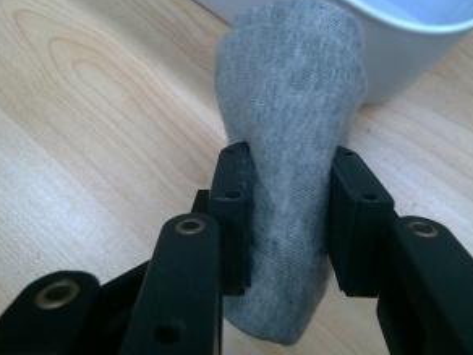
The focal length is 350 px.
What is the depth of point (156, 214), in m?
0.18
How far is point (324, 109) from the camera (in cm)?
8.6
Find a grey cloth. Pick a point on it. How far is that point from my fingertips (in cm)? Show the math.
Where the fingertips would meet: pixel (284, 180), depth ≈ 11.2 cm
Grey cloth: pixel (292, 83), depth ≈ 8.6 cm
Ahead = object depth - fingertip depth = 8.6 - 11.2 = -2.6 cm
Right of the fingertips ≈ 0.0 cm
Down from the fingertips ≈ -2.5 cm
Straight-line distance = √(ahead² + right² + down²) = √((-2.6)² + 0.0² + (-2.5)²) = 3.6 cm
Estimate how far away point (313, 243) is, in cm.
8.5
